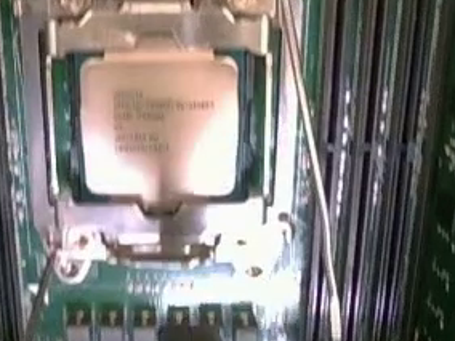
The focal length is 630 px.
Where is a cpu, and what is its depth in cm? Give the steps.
Location: (159, 125)
Opposite edges: (81, 130), (238, 124)
Apparent span = √((238 − 81)² + (130 − 124)²) = 157 px
Physical span ≈ 4.3 cm
Distance from the camera = focal length × physical span / apparent span = 630 × 4.3 / 157 = 17.3 cm
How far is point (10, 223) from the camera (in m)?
0.190
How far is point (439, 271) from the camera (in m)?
0.172
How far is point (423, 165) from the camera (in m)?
0.175
